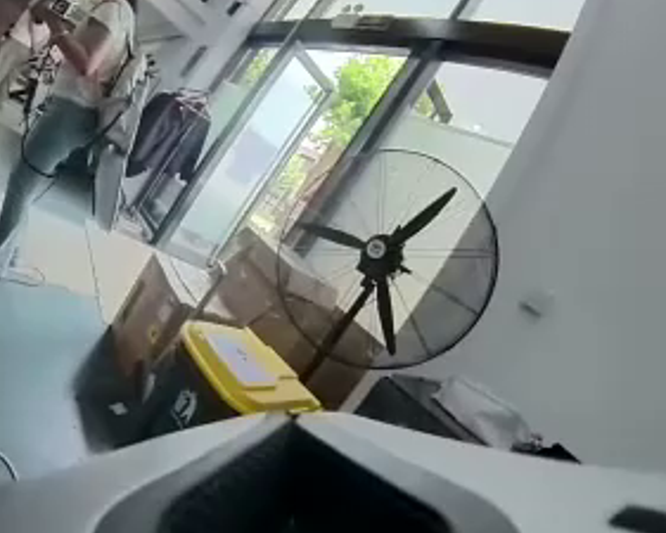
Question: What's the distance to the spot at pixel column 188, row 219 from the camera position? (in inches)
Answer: 131.7in

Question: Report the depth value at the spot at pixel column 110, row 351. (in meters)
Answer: 1.451m

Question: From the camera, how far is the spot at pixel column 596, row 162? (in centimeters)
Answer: 124.9cm

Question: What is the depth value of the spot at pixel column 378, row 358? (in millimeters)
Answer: 1213mm

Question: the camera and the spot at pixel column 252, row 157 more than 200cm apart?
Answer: yes

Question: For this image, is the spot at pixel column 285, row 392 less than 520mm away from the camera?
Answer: no

